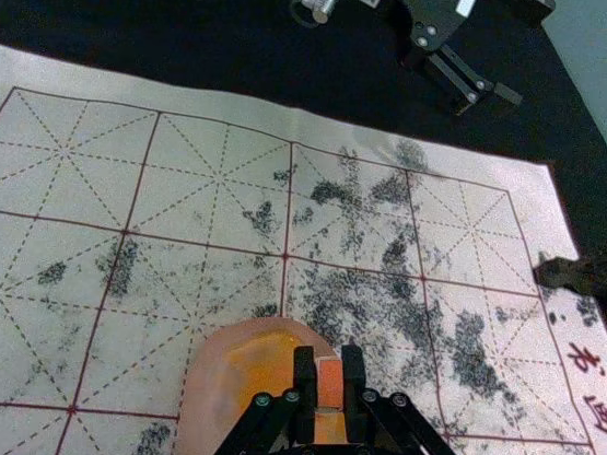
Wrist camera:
[request] Compared with the orange-ended block at (330, 383), is point (175, 280) closer to the camera?
1. No
2. Yes
[reply] 1
[request] From the camera's viewpoint, is point (330, 397) closer in than point (500, 343)?
1. No
2. Yes
[reply] 2
[request] Which has the larger depth value, point (345, 201) or point (557, 129)?
1. point (557, 129)
2. point (345, 201)
[reply] 1
[request] Distance of point (518, 92) from the lens?
1. 46.7 centimeters
2. 72.9 centimeters
3. 113.9 centimeters
[reply] 1
[request] Depth estimate for point (586, 113), please.
1. 67.8 centimeters
2. 48.2 centimeters
3. 95.5 centimeters
[reply] 2
[request] Report the point-to-point distance between point (500, 343) and the orange-ended block at (330, 383).
1. 18.4 centimeters
2. 11.8 centimeters
3. 44.4 centimeters
4. 28.6 centimeters
[reply] 1
